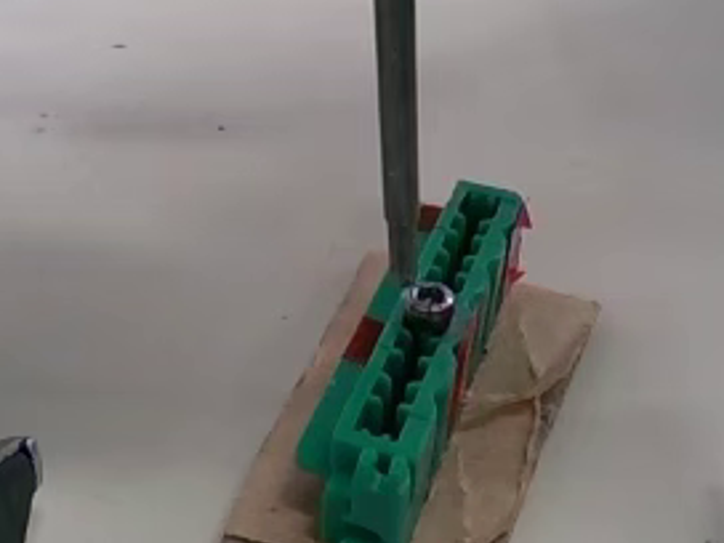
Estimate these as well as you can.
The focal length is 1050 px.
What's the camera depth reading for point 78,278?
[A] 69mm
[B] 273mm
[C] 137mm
[C] 137mm
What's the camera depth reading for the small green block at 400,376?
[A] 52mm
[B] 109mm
[B] 109mm
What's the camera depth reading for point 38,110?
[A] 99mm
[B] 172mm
[B] 172mm
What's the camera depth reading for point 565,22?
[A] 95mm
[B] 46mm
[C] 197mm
[C] 197mm
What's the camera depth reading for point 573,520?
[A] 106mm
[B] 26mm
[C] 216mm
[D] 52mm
[A] 106mm
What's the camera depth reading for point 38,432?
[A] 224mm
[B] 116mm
[B] 116mm
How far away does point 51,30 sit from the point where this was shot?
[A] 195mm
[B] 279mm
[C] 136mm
[A] 195mm
